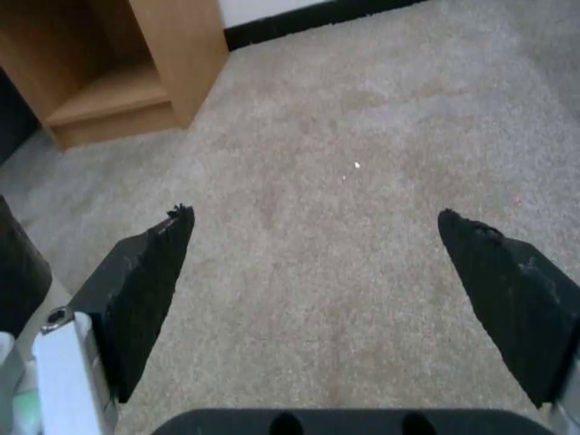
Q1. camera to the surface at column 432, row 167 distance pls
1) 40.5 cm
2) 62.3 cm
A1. 1

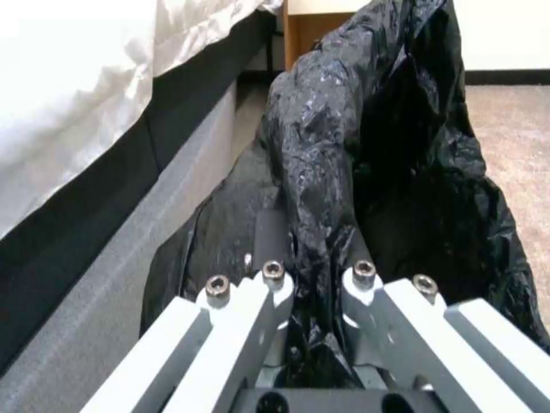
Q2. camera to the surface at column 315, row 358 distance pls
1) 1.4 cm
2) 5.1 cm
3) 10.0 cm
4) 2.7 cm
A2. 3

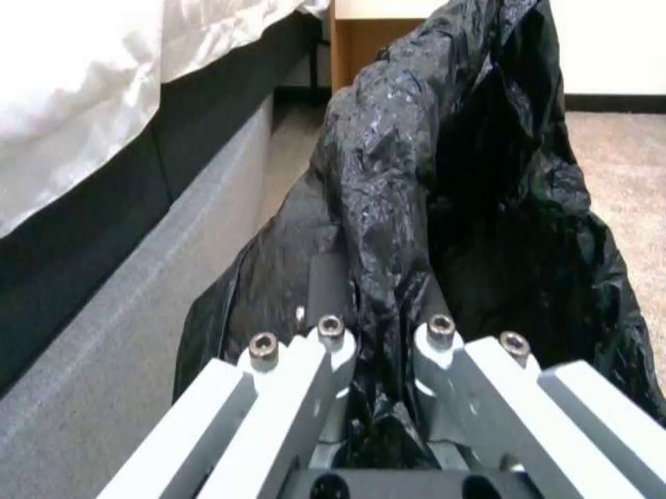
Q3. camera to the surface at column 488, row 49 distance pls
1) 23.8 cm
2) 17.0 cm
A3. 2

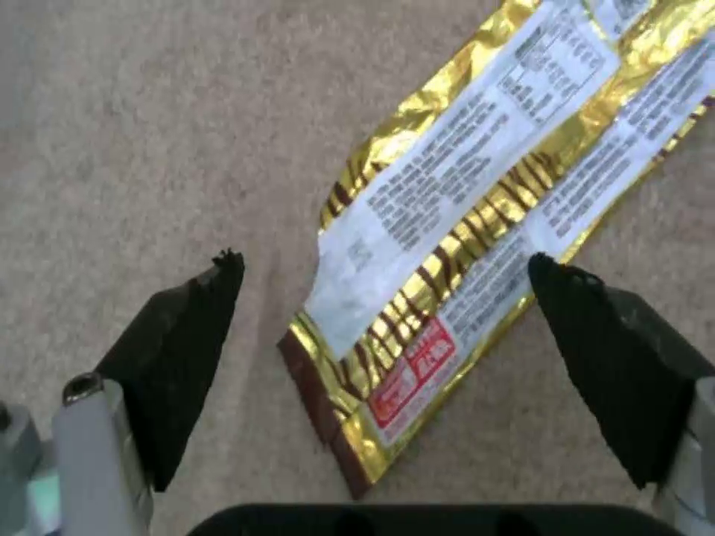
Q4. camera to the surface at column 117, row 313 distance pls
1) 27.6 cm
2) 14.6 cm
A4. 2

